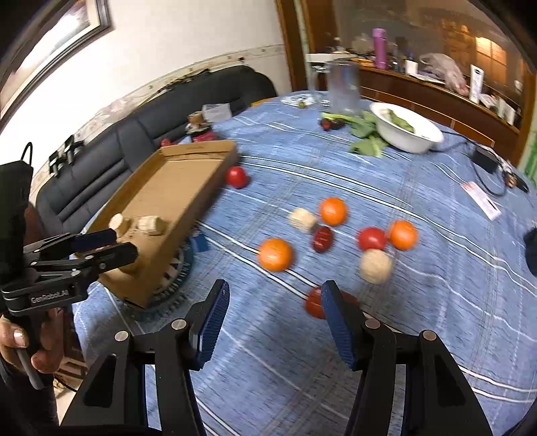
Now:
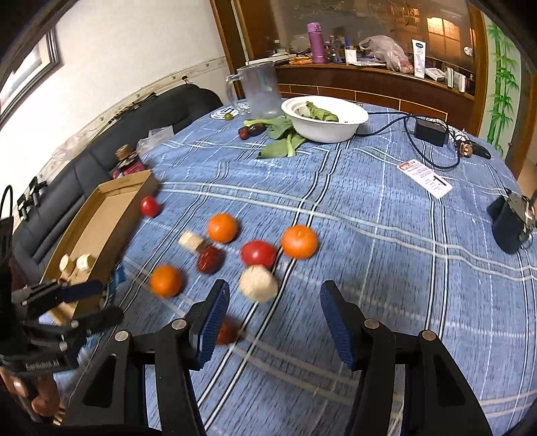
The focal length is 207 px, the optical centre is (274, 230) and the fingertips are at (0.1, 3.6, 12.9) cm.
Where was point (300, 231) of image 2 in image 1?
[406, 225]
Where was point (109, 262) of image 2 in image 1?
[184, 228]
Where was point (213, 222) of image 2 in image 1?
[328, 203]
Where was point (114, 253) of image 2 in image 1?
[190, 219]
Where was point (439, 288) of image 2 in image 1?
[491, 289]
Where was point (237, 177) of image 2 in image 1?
[332, 166]
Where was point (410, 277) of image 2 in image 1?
[473, 277]
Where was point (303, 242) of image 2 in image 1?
[409, 236]
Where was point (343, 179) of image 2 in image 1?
[425, 188]
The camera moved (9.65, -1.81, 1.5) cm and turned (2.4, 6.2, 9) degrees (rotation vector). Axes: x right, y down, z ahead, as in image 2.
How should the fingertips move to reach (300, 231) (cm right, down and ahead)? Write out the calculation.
Same point in image 1: (406, 225)
Lens distortion: too large to triangulate
Depth by eye ≈ 18.8 cm
Right of the camera = (x − centre x) × depth / focal length = (300 − 274) × 18.8 / 207 = 2.4 cm
Down from the camera = (y − centre y) × depth / focal length = (231 − 230) × 18.8 / 207 = 0.1 cm
Offset = (right, down, depth) − fingertips = (2.4, 0.1, 18.8) − (0.1, 3.6, 12.9) = (2.3, -3.5, 5.9) cm
Would the fingertips close on that exact spot? no
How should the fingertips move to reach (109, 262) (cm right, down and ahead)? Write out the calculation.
Same point in image 1: (184, 228)
Lens distortion: too large to triangulate
Depth by eye ≈ 22.3 cm
Right of the camera ≈ -23.4 cm
Down from the camera ≈ 4.5 cm
Offset = (right, down, depth) − fingertips = (-23.4, 4.5, 22.3) − (0.1, 3.6, 12.9) = (-23.5, 0.9, 9.4) cm
Would the fingertips close on that exact spot? no
